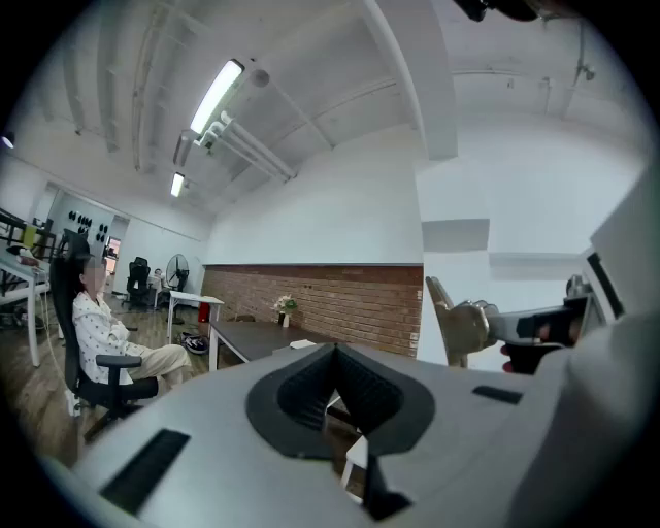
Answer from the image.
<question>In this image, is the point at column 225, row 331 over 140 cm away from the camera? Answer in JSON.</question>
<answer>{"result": false}</answer>
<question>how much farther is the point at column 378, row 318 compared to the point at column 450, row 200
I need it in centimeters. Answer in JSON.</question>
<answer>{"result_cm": 41}</answer>
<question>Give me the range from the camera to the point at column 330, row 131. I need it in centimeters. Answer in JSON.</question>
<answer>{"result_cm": 162}</answer>
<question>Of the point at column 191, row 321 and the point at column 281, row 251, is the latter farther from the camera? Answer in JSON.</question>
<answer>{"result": false}</answer>
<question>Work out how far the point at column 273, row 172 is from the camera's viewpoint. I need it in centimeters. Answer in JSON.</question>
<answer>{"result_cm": 202}</answer>
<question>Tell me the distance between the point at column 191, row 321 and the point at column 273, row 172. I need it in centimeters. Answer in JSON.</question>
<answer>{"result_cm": 366}</answer>
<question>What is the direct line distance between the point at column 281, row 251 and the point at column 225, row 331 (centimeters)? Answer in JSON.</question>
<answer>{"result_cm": 111}</answer>
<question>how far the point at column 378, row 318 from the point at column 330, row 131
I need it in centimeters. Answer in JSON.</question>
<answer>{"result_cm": 220}</answer>
